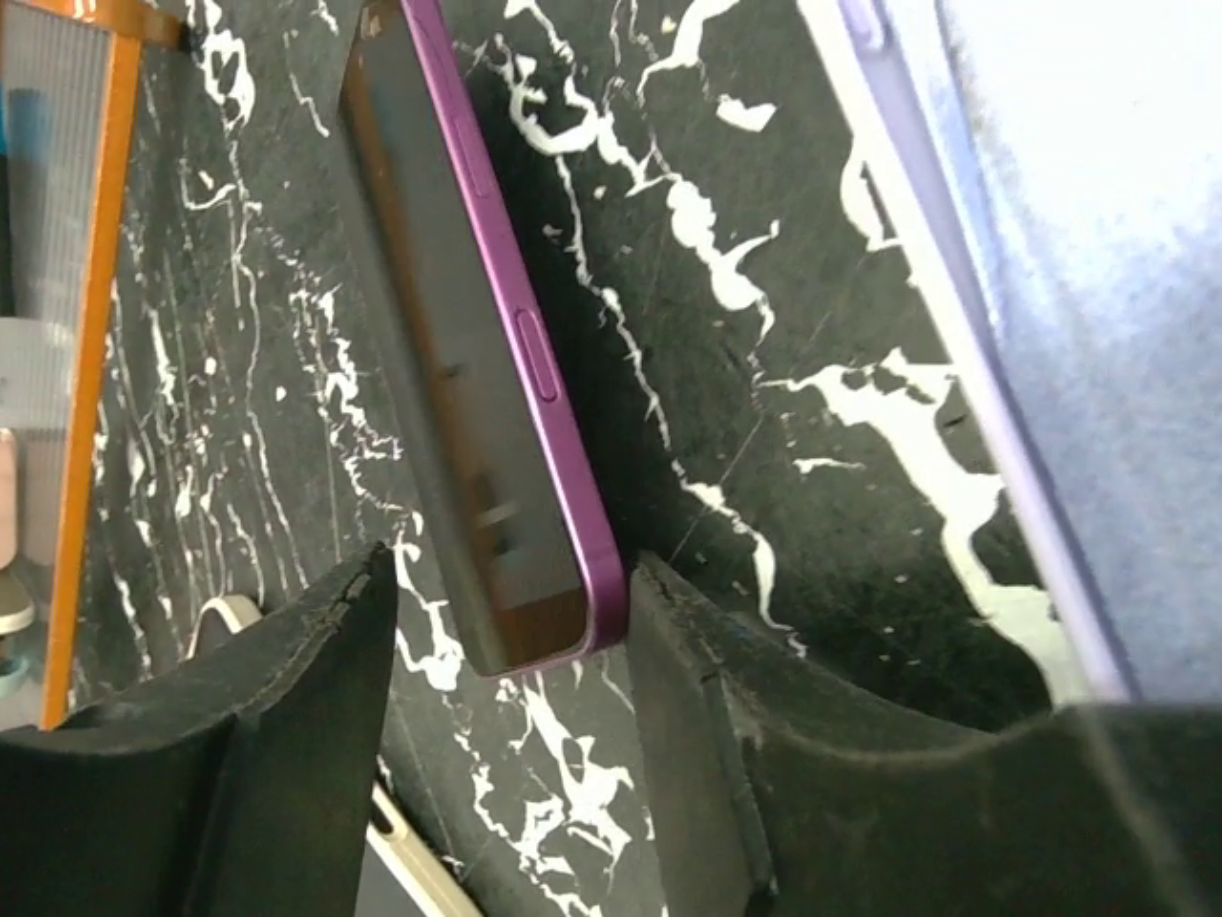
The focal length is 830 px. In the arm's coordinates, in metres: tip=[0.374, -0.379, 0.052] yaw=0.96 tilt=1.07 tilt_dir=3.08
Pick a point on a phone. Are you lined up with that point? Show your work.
Phone: pixel (531, 568)
Going straight down, the gripper lands at: (513, 563)
Gap right in the picture ~ 0.005 m
Gap up in the picture ~ 0.000 m
Picture right, in the arm's axes = (cos(yaw), sin(yaw)) = (cos(0.96), sin(0.96)) = (0.574, 0.819)
Picture up, in the arm's axes = (-sin(yaw), cos(yaw)) = (-0.819, 0.574)
Move = gap right * picture right + gap up * picture up = 0.005 * (0.574, 0.819) + 0.000 * (-0.819, 0.574) = (0.003, 0.004) m
Target = tip + move = (0.374, -0.379) + (0.003, 0.004) = (0.377, -0.375) m
Length of the move = sqrt(0.003**2 + 0.004**2) = 0.005 m
Lined up (within 0.02 m)? 0.005 < 0.02, so yes
